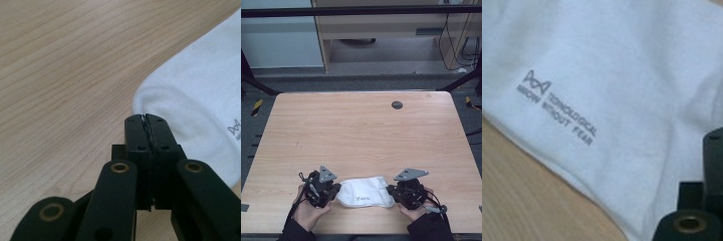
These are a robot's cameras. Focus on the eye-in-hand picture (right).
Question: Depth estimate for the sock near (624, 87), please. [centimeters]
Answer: about 14 centimeters

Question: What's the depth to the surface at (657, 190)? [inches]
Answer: about 5 inches

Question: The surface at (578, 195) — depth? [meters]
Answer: about 0.16 meters

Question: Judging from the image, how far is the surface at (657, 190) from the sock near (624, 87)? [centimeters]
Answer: about 4 centimeters

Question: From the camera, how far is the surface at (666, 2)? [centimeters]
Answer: about 13 centimeters

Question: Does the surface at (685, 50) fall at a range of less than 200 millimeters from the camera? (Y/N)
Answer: Y

